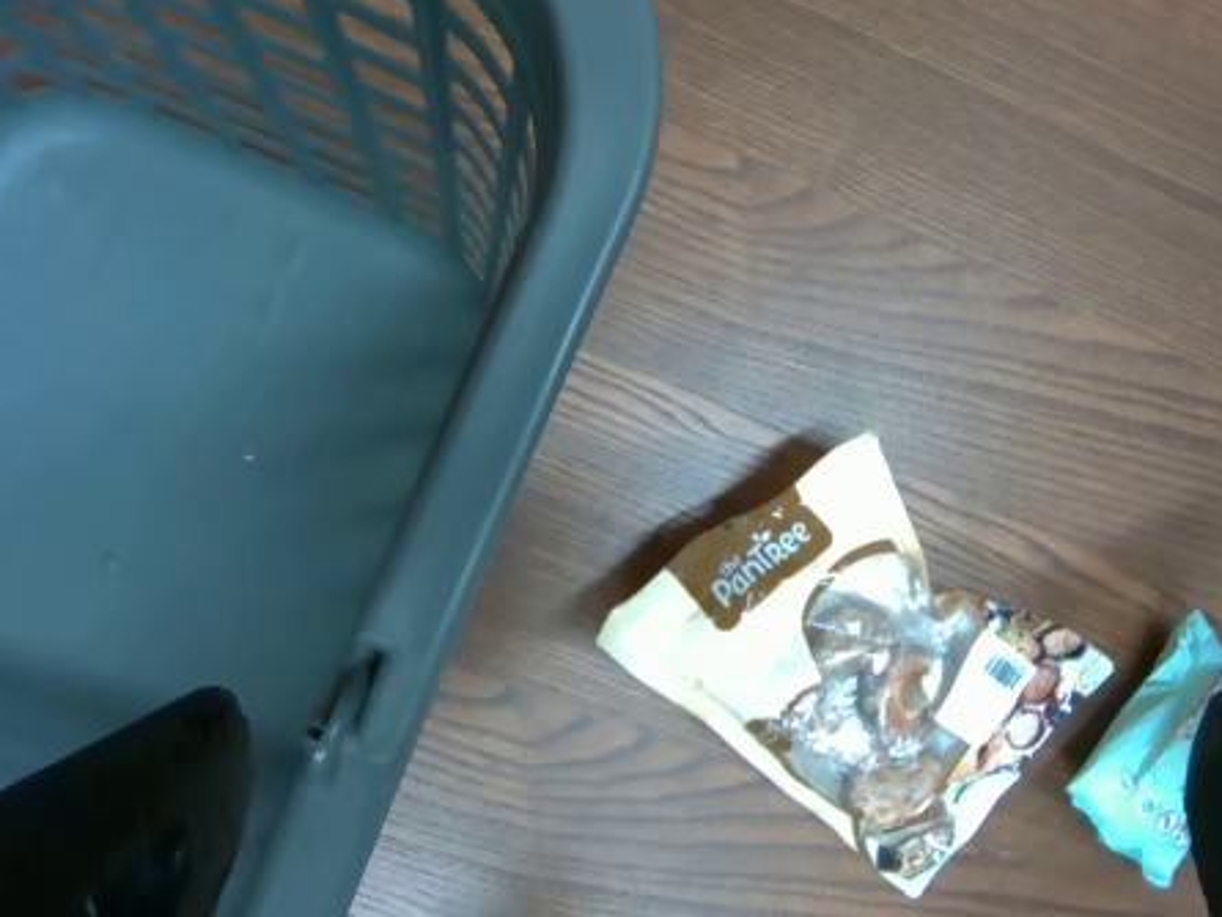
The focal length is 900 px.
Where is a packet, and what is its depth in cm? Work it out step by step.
Pixel: (882, 687)
Opposite edges: (721, 527), (1009, 786)
Apparent span = √((1009 - 721)² + (786 - 527)²) = 387 px
Physical span ≈ 19.4 cm
Distance from the camera = focal length × physical span / apparent span = 900 × 19.4 / 387 = 45.1 cm
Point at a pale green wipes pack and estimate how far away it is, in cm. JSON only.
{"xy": [1127, 789], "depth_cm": 43.9}
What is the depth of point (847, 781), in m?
0.421
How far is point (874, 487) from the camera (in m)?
0.432
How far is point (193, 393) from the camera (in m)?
0.393
